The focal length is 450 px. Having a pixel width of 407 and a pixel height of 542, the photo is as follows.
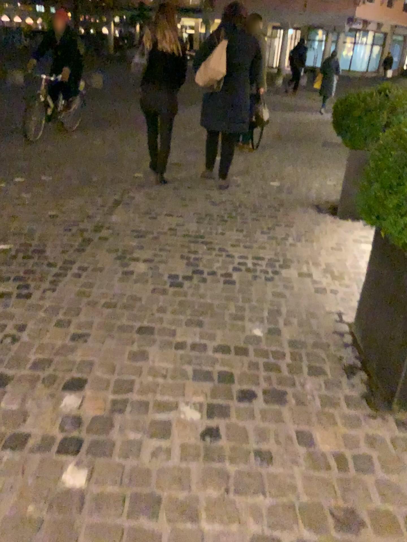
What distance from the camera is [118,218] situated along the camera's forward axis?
12.5 feet

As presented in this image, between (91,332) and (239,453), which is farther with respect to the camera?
(91,332)

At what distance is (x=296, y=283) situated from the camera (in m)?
2.85

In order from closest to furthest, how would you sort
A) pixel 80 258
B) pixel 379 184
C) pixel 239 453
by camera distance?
pixel 239 453, pixel 379 184, pixel 80 258

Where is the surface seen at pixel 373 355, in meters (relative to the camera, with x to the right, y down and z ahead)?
(0.74, 0.39, 1.97)

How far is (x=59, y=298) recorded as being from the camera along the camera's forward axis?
2512mm

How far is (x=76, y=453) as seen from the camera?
1544mm

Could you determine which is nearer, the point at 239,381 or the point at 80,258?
the point at 239,381

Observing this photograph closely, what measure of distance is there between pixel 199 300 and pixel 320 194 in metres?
2.72

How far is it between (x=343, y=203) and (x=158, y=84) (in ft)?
7.09

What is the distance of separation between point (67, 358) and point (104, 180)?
315cm

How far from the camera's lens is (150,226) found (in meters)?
3.66

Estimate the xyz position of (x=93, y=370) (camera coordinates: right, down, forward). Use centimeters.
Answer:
(-47, 45, 195)

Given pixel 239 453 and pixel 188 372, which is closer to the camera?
pixel 239 453

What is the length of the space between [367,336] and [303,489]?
31.4 inches

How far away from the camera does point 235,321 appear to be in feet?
7.83

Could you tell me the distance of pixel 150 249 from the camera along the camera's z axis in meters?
3.22

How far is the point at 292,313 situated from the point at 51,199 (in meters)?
2.66

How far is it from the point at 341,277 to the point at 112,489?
205 cm

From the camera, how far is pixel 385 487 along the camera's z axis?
1476 mm

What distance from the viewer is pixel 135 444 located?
159cm

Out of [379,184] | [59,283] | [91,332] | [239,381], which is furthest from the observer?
[59,283]

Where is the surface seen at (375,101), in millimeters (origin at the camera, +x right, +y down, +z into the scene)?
(1399, -1327, 3678)
